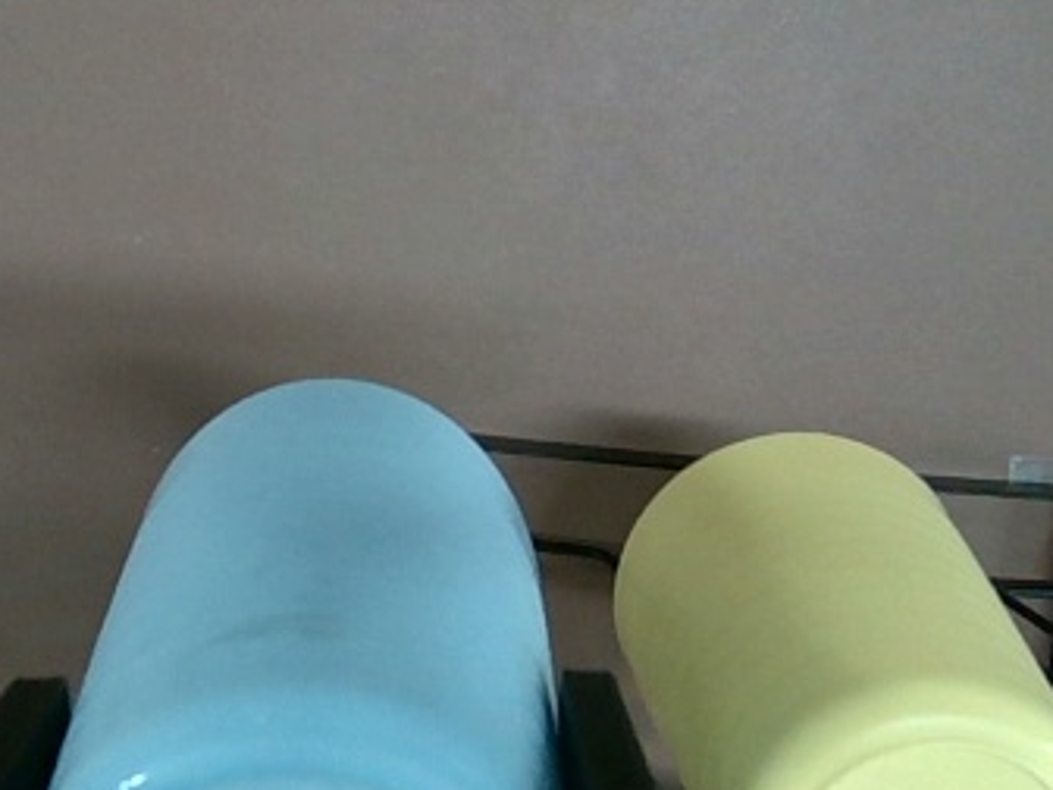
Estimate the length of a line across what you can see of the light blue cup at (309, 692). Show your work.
Physical size ≈ 5.6 cm
Endpoints: (79, 692), (556, 692)
Size in the image = 556 − 79 = 477 px
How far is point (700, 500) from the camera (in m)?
0.25
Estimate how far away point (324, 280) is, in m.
0.34
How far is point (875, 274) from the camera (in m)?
0.34
